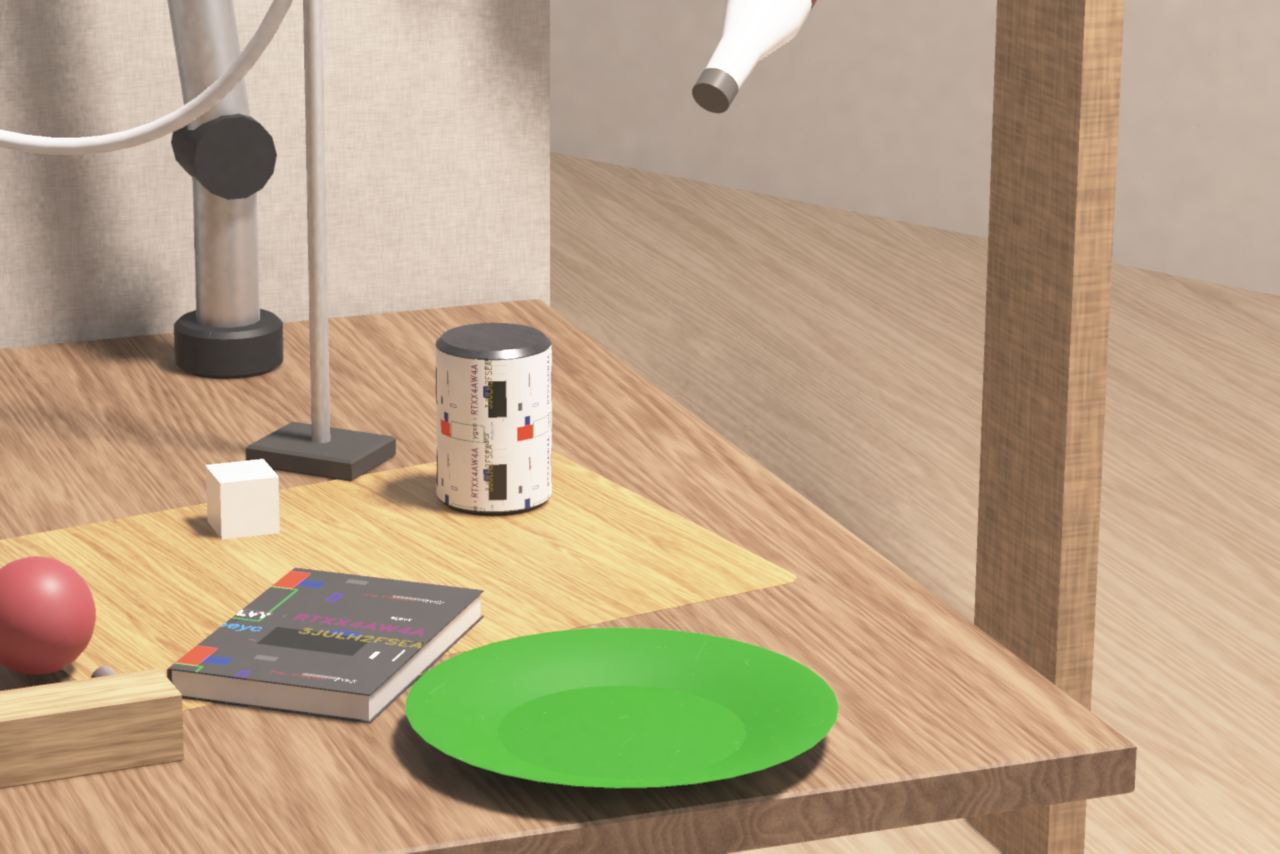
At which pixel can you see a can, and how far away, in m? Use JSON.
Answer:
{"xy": [493, 419], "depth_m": 2.327}

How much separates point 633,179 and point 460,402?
436.9cm

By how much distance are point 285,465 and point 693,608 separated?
36.8 centimetres

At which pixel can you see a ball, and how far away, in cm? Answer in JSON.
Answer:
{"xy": [43, 615], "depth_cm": 204.2}

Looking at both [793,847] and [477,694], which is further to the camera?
[793,847]

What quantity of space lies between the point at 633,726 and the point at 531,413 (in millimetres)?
382

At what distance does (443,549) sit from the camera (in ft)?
7.510

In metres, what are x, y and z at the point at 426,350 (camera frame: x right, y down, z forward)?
(-0.158, -0.056, 2.715)

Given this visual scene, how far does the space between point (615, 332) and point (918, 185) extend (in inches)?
34.43

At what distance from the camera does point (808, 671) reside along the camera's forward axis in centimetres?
203.8

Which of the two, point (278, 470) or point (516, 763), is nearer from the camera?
point (516, 763)

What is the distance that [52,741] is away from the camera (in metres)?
1.926

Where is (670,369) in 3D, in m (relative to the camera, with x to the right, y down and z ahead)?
(0.046, -0.086, 5.513)

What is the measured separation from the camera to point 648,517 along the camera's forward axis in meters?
2.351

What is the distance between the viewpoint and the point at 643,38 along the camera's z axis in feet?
21.905

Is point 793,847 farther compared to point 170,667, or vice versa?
point 793,847

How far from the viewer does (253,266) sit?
2641 millimetres

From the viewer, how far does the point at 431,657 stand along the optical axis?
209.9 centimetres

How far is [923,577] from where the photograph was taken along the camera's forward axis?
15.211 feet
